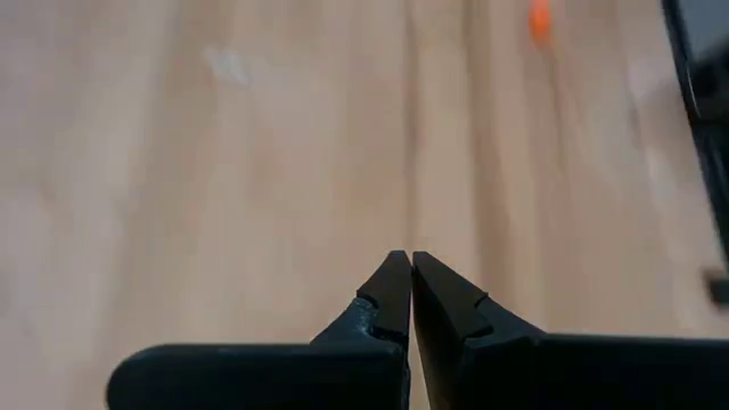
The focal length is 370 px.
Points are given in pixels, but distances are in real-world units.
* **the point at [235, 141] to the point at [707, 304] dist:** 348 millimetres
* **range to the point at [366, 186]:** 256 millimetres
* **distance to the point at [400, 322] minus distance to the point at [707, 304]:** -189 millimetres
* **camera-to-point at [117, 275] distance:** 226 millimetres
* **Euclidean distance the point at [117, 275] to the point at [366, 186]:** 166 millimetres
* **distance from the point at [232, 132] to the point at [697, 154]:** 356 millimetres
